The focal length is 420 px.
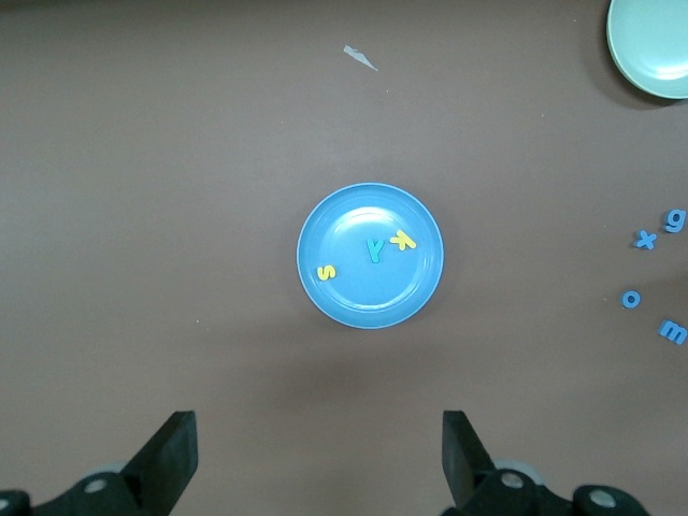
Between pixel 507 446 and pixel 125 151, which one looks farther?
pixel 507 446

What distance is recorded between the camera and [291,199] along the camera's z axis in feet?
1.895

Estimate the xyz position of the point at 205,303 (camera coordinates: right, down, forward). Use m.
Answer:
(-0.200, 0.058, 0.589)

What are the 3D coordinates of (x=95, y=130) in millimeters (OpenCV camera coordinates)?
(-345, -181, 565)

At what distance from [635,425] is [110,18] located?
3.084ft

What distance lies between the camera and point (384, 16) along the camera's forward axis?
1.825 feet

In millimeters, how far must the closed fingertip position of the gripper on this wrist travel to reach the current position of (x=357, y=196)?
429

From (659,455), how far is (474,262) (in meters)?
0.408

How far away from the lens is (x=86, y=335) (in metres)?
0.592

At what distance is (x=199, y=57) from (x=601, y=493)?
62.4 cm

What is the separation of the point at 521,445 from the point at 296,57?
2.107 feet

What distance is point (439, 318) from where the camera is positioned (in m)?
0.596

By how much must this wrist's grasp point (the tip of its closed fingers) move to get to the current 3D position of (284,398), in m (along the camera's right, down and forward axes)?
(-0.081, 0.135, 0.439)

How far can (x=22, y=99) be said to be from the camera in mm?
560

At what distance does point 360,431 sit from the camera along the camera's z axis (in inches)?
24.00

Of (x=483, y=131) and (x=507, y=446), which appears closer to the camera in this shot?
(x=483, y=131)

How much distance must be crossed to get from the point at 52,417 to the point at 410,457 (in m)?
0.528

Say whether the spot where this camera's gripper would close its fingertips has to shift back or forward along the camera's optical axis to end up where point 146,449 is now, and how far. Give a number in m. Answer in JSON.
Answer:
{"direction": "back", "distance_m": 0.043}

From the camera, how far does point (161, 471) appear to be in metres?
0.122

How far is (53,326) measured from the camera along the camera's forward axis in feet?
1.935

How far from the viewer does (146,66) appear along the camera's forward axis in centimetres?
55.8

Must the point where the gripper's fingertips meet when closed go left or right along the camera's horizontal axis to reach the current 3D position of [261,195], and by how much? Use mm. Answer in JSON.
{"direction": "left", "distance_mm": 108}

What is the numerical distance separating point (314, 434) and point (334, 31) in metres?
0.567

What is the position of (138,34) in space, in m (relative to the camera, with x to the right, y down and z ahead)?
(-0.281, -0.306, 0.554)
